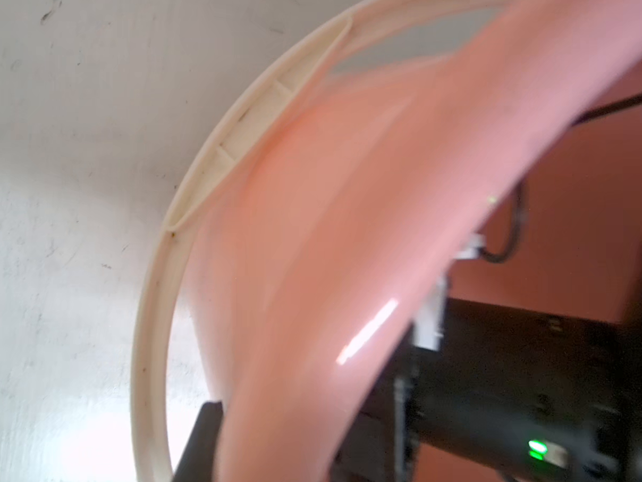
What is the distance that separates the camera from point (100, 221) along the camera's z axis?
0.681 feet

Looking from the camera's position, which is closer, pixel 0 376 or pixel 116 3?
pixel 0 376

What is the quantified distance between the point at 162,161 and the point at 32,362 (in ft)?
0.471

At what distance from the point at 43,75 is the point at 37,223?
8.9 centimetres

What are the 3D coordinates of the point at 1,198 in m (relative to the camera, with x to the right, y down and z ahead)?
(-0.191, -0.024, 0.178)

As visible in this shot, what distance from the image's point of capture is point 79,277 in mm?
202

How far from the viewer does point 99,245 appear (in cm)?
20.8

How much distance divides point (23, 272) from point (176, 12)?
0.640ft

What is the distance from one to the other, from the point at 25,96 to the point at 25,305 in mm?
122

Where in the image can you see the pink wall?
[345, 233]

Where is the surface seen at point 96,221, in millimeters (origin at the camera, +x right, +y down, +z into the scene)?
(-145, -11, 207)

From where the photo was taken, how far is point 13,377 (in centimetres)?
18.4

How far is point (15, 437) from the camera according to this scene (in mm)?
185

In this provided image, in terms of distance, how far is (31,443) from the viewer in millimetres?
190

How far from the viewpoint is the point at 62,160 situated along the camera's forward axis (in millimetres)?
195

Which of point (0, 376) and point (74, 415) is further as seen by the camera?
point (74, 415)

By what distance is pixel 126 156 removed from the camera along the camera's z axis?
0.707ft
